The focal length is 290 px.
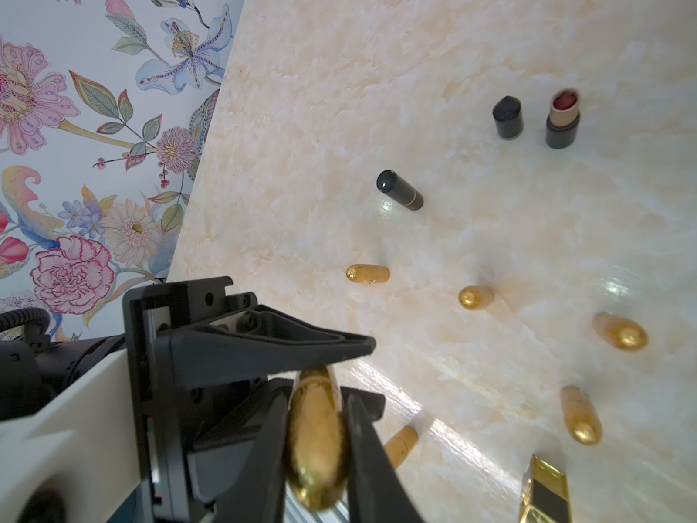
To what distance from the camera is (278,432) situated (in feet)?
0.259

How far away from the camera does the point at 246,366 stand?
105 millimetres

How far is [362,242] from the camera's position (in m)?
0.361

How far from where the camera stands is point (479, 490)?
0.283m

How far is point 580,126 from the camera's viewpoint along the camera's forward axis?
10.41 inches

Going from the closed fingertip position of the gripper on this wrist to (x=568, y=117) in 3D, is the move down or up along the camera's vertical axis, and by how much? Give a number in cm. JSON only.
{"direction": "up", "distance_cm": 14.4}

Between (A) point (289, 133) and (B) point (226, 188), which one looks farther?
(B) point (226, 188)

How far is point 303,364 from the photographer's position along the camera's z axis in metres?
0.107

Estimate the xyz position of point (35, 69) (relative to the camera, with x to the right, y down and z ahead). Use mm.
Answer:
(-472, -270, 378)

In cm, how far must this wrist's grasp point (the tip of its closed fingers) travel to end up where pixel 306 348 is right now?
2.2

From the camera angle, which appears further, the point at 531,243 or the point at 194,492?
the point at 531,243

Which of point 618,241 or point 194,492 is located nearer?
point 194,492

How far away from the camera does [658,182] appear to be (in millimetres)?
240

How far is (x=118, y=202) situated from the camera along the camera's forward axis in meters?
0.529

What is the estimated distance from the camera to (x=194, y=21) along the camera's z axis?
1.693 ft

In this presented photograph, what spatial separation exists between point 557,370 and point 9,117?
2.435 feet

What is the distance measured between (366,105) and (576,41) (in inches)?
7.95

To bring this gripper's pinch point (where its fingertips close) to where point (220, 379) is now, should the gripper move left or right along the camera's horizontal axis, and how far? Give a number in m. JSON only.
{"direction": "left", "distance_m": 0.038}

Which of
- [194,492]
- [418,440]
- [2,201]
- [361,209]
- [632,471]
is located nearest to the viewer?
[194,492]

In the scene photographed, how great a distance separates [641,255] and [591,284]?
1.36 inches

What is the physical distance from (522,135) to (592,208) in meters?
0.082

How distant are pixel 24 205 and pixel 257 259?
0.400 m

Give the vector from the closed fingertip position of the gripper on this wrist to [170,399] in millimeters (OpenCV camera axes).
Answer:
(-56, 1, 8)

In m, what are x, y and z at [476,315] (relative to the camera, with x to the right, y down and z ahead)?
(0.118, 0.047, 0.293)

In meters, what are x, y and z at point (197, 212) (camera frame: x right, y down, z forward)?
(-0.309, -0.092, 0.559)

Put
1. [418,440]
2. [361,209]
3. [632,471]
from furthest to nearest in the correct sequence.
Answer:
[361,209]
[418,440]
[632,471]

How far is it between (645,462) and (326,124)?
1.395 ft
